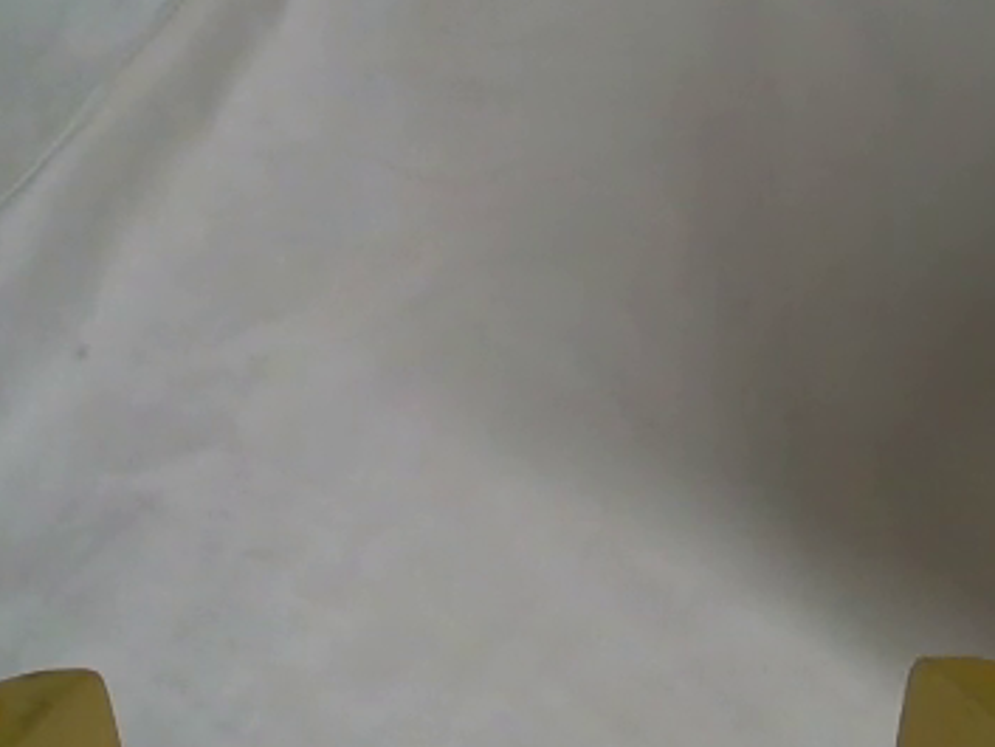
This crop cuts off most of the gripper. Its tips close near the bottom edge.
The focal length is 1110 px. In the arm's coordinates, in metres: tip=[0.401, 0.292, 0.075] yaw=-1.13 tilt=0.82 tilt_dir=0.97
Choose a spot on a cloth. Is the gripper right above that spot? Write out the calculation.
Cloth: pixel (722, 221)
Where the gripper would land: (716, 665)
Offset right in the image ≈ 0.005 m
Offset up in the image ≈ 0.060 m
Image right, in the arm's axes = (cos(yaw), sin(yaw)) = (cos(-1.13), sin(-1.13)) = (0.427, -0.904)
Image up, in the arm's axes = (-sin(yaw), cos(yaw)) = (0.904, 0.427)
Move = offset right × image right + offset up × image up = 0.005 × (0.427, -0.904) + 0.060 × (0.904, 0.427) = (0.056, 0.021) m
Target = tip + move = (0.401, 0.292) + (0.056, 0.021) = (0.457, 0.313) m
Length of the move = √(0.056² + 0.021²) = 0.060 m
Lined up (within 0.02 m)? 0.060 ≥ 0.02, so no
